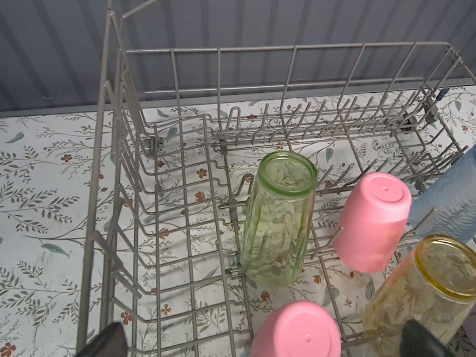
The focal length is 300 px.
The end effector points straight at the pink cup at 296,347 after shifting 2.9 centimeters to the right and 14.5 centimeters down.
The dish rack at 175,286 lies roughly 32.3 centimeters from the fingertips.
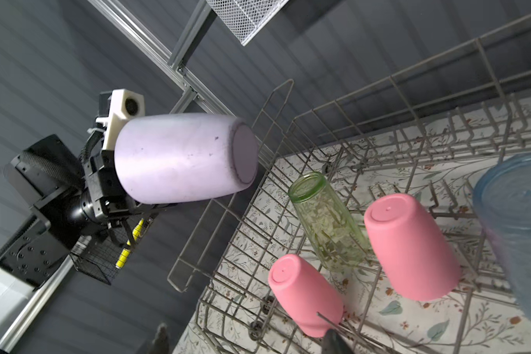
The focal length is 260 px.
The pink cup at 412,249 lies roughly 26.2 centimeters from the fingertips.
